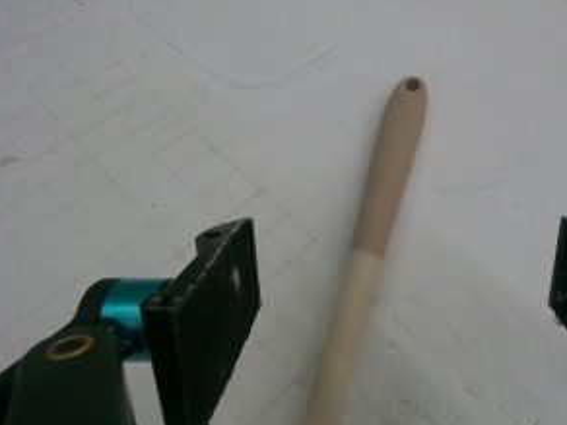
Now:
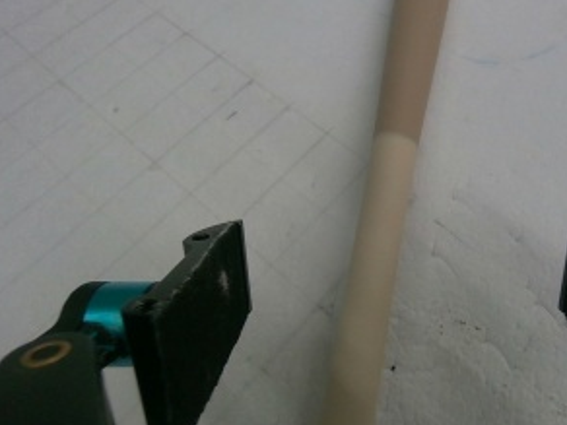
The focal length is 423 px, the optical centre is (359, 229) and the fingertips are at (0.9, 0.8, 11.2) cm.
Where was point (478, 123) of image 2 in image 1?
[434, 239]
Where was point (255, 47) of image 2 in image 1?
[266, 164]
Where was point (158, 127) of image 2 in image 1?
[184, 223]
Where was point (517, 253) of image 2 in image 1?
[454, 349]
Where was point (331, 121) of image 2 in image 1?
[319, 230]
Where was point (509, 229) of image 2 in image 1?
[450, 329]
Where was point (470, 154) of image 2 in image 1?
[425, 264]
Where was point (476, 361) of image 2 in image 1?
out of view
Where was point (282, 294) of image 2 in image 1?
[268, 369]
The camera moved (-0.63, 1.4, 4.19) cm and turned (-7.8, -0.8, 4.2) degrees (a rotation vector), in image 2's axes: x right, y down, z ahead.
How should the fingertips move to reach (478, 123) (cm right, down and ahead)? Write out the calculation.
Same point in image 1: (434, 239)
Lens distortion: small
Without the rotation = (434, 239) rotated by (7.8, 0.8, -4.2) degrees = (439, 175)
Shift in y = 175 - 123 = 52 px
Pixels from centre = 175 - 229 = -54 px
Depth = (focal length * move down - pixels from centre * move ahead) / shift = (423 * 1.4 - (-54) * 4.19) / 52 = (592.2 - (-226.26)) / 52 = 818.46 / 52 = 15.7 cm
Right of the camera = (x - centre x) * depth / focal length = (478 - 359) * 15.7 / 423 = 4.4 cm
Down from the camera = (y - centre y) * depth / focal length = (123 - 229) * 15.7 / 423 = -3.9 cm
From the fingertips = (right, down, depth) - fingertips = (4.4, -3.9, 15.7) - (0.9, 0.8, 11.2) = (3.5, -4.7, 4.5) cm
Between the fingers? no
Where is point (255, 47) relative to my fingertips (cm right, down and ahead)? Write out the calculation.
Same point in image 1: (266, 164)
Lens distortion: small
Without the rotation = (266, 164) rotated by (7.8, 0.8, -4.2) degrees = (263, 111)
Shift in y = 111 - 47 = 64 px
Pixels from centre = 111 - 229 = -118 px
Depth = (focal length * move down - pixels from centre * move ahead) / shift = (423 * 1.4 - (-118) * 4.19) / 64 = (592.2 - (-494.42)) / 64 = 1086.62 / 64 = 17.0 cm
Right of the camera = (x - centre x) * depth / focal length = (255 - 359) * 17.0 / 423 = -4.2 cm
Down from the camera = (y - centre y) * depth / focal length = (47 - 229) * 17.0 / 423 = -7.3 cm
From the fingertips = (right, down, depth) - fingertips = (-4.2, -7.3, 17.0) - (0.9, 0.8, 11.2) = (-5.1, -8.1, 5.8) cm
Between the fingers? no
